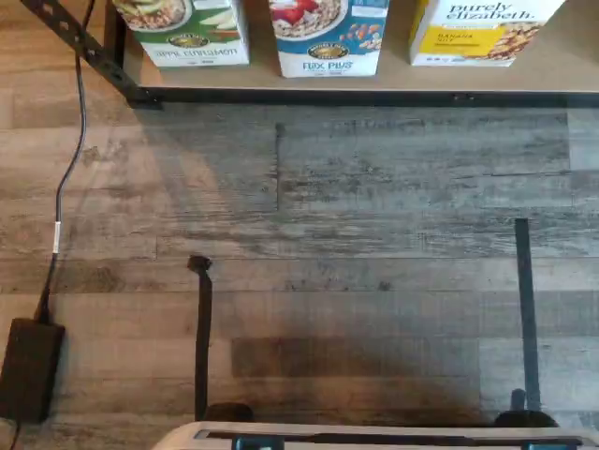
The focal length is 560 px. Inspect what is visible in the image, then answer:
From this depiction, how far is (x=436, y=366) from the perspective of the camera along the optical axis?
800mm

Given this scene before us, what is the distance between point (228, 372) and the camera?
2.670ft

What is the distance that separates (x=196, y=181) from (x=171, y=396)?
1.026 ft

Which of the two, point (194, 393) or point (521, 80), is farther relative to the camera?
point (194, 393)

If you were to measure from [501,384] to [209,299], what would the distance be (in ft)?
1.415

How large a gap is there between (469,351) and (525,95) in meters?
0.359

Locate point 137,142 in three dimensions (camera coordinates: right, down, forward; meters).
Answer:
(-0.254, -0.137, 0.846)

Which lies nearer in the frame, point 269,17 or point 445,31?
point 445,31

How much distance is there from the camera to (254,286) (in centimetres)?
82.1

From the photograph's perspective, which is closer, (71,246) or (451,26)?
(451,26)

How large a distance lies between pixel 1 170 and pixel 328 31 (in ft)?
1.781

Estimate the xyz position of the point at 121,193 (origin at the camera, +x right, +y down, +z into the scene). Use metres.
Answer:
(-0.277, -0.062, 0.841)

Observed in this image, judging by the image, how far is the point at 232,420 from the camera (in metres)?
0.701

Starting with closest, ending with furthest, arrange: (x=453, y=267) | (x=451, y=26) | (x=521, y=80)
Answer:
(x=451, y=26) < (x=521, y=80) < (x=453, y=267)

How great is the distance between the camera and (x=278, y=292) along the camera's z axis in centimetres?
81.8

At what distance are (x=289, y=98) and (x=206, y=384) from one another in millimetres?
426

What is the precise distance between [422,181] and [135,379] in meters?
0.505

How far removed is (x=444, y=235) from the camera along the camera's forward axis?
81.2cm

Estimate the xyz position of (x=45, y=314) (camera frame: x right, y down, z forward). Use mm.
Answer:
(-383, 116, 831)

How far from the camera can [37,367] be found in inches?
31.81

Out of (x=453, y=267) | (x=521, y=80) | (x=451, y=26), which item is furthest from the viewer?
(x=453, y=267)

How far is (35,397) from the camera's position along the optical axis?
0.804 m

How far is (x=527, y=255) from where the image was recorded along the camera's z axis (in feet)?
2.647
